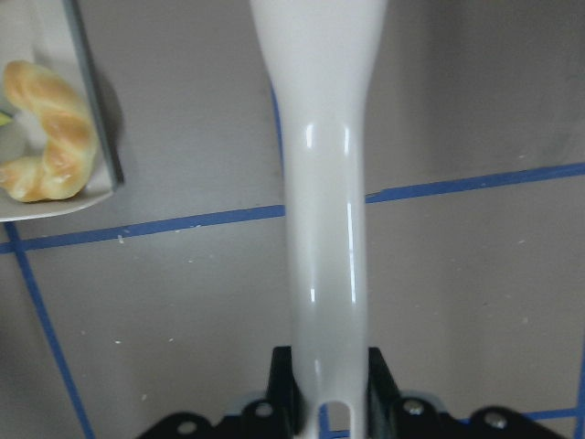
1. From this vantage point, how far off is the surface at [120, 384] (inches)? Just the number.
16.1
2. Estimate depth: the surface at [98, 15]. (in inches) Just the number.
11.8
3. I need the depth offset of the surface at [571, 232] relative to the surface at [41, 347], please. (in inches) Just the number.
-2.2
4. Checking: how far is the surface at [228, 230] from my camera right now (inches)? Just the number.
13.8
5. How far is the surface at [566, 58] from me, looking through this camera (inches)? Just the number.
11.7
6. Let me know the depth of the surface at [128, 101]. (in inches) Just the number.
12.6
